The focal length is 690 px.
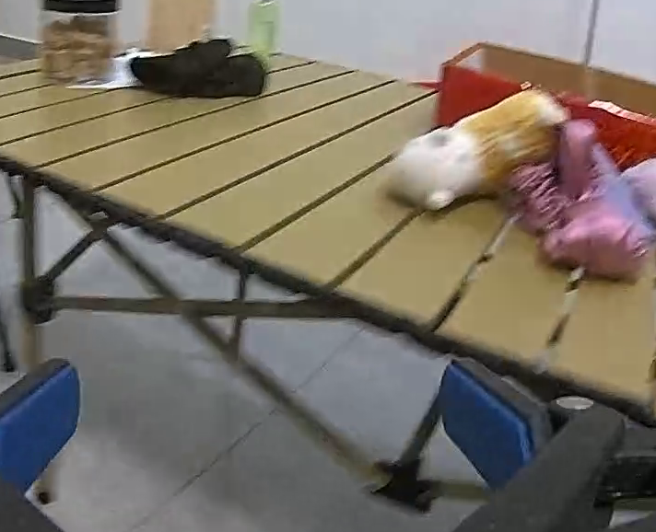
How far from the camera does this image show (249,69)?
2.256ft

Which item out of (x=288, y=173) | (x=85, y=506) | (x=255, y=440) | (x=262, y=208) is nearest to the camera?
(x=262, y=208)

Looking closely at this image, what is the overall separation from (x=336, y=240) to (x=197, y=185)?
11.2cm

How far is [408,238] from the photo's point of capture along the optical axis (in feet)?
1.424

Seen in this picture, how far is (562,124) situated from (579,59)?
143.8 cm

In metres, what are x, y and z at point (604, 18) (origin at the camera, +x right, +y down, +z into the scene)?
(0.745, -0.631, 1.630)

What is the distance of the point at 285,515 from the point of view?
83.4cm

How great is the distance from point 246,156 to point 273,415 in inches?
22.21

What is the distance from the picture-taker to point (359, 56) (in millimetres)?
2010

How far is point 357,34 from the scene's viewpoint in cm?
198.4

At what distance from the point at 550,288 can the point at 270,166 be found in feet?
0.763

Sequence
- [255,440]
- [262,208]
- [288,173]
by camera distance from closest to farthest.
[262,208], [288,173], [255,440]

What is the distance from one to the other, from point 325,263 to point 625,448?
0.298 meters

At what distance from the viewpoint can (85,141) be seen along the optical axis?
514 mm

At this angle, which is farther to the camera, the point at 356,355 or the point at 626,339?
the point at 356,355

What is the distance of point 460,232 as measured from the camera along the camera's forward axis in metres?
0.454

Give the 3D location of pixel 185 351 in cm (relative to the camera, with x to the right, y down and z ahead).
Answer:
(-23.2, 14.2, 111.1)

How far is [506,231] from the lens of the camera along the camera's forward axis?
0.466 meters

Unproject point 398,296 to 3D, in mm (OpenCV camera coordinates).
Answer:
(38, 17, 367)

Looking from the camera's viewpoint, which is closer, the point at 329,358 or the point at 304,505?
the point at 304,505

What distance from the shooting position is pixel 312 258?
0.391 m

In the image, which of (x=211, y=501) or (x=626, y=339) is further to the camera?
(x=211, y=501)

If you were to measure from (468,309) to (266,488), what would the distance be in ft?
1.946
